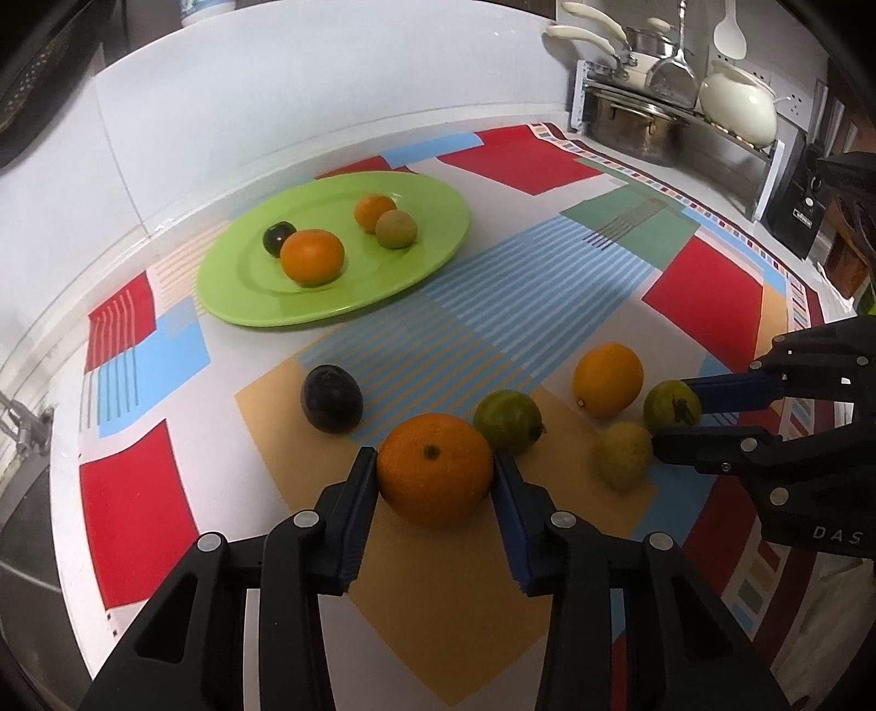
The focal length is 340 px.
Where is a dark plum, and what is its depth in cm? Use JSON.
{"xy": [332, 397], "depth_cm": 13.4}
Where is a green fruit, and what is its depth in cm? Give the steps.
Location: (508, 421)
Endpoints: (489, 394), (529, 446)
Apparent size = √((529 − 489)² + (446 − 394)²) = 66 px
Real size ≈ 2.6 cm
Depth = focal length × real size / apparent size = 340 × 2.6 / 66 = 13.4 cm
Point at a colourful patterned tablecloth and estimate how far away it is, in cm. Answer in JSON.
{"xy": [706, 302], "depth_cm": 19.7}
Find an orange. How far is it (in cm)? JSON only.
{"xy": [435, 468], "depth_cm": 9.8}
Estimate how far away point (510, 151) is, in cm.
38.0
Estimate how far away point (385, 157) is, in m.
0.334
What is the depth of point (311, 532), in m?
0.071
